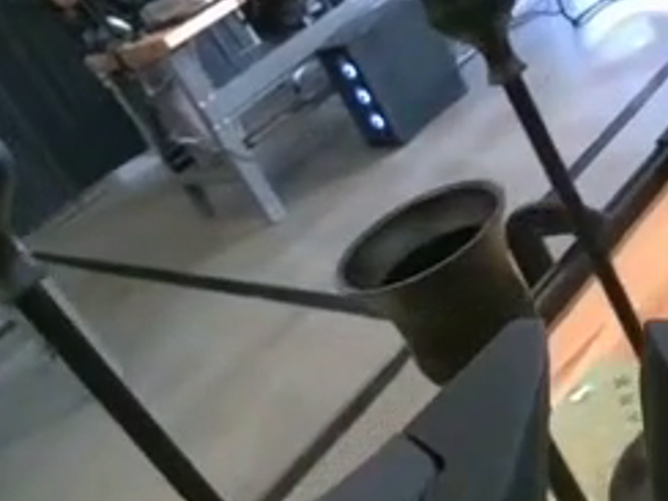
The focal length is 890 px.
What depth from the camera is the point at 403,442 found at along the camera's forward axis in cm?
7.4

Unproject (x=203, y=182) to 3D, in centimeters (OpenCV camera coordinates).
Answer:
(-62.1, -34.6, 464.1)

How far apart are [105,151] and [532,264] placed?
5.02 metres

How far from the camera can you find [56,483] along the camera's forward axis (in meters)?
3.02

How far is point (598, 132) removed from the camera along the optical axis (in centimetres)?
319.3

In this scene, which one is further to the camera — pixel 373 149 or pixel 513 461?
pixel 373 149

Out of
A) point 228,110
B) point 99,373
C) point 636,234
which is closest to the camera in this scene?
point 99,373

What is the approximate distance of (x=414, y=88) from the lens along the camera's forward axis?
4130mm

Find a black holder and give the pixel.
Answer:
(433, 269)

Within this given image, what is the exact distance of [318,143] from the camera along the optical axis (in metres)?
4.75

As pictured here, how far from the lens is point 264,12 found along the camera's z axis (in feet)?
14.02

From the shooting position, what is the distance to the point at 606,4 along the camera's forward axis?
4.46 m

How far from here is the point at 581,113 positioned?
11.249 ft

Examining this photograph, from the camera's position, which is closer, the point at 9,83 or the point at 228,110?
the point at 228,110

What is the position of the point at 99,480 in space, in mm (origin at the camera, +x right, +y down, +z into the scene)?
(-678, 687, 2883)

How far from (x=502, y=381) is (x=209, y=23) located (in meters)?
3.88

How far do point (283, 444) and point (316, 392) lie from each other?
0.20m

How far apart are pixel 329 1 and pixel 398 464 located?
178.55 inches
